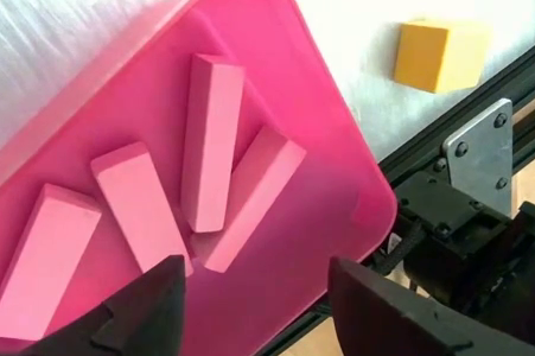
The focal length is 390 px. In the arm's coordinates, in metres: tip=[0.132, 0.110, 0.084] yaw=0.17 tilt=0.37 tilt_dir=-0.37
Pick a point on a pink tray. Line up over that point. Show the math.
Pink tray: at (330, 112)
Going straight down, the gripper lands at: (200, 168)
Error right in the image ≈ 0.040 m
Error up in the image ≈ 0.031 m
Image right, in the arm's axes = (cos(yaw), sin(yaw)) = (cos(0.17), sin(0.17)) = (0.986, 0.169)
Image up, in the arm's axes = (-sin(yaw), cos(yaw)) = (-0.169, 0.986)
Move = error right × image right + error up × image up = 0.040 × (0.986, 0.169) + 0.031 × (-0.169, 0.986) = (0.034, 0.037) m
Target = tip + move = (0.132, 0.110) + (0.034, 0.037) = (0.166, 0.147) m
Distance to move = √(0.034² + 0.037²) = 0.050 m
Already lined up (within 0.02 m)? 0.050 ≥ 0.02, so no
